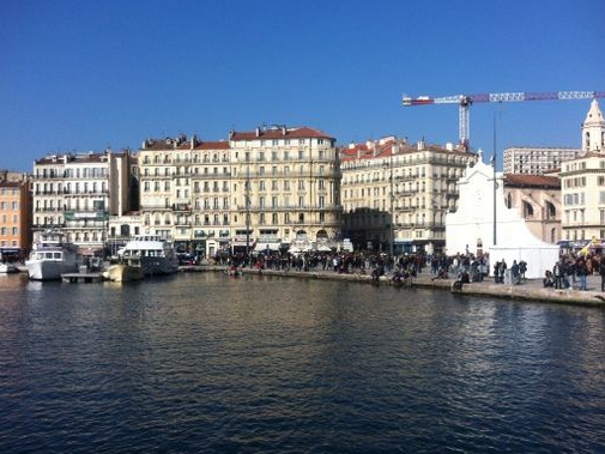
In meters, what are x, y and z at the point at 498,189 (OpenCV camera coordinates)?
(16.51, -3.11, 52.54)

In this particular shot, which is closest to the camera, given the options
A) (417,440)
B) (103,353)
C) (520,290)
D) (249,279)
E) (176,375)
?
(417,440)

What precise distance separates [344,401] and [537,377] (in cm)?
540

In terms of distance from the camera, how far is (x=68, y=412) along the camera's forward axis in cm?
1389

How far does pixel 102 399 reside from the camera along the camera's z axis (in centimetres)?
1488

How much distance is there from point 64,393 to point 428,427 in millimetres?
8836

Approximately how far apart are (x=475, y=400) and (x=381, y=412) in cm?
233

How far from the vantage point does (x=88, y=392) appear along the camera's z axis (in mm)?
15516

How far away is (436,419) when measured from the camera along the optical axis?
1282 cm

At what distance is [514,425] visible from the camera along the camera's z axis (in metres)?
12.4

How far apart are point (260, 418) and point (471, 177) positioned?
1801 inches

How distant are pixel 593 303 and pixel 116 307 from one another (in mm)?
24718

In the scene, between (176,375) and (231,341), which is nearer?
(176,375)

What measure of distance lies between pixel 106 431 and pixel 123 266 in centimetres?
4689

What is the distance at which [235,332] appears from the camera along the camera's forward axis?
79.7ft

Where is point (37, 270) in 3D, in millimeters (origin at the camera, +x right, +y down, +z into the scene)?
(-24766, 4063, 59645)

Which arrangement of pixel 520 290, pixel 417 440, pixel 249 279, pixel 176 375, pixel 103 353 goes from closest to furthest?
pixel 417 440
pixel 176 375
pixel 103 353
pixel 520 290
pixel 249 279

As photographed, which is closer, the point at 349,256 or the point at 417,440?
the point at 417,440

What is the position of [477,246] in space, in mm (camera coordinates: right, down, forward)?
(15278, 1683, 54545)

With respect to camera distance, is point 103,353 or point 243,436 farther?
point 103,353

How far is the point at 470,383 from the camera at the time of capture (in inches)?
613

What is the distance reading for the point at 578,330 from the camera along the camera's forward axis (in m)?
23.4

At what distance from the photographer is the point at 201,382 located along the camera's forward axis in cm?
1622
